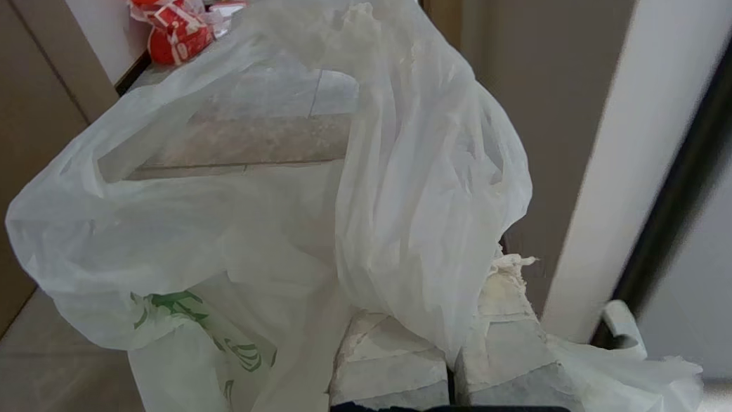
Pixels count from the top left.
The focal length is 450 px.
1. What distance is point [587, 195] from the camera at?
54.1 cm
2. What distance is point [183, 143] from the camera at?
150.6 cm
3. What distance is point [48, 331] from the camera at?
102.0 cm
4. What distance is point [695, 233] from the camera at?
51.2 cm
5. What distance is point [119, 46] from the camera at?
182.5 cm
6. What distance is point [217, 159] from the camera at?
142.9 cm
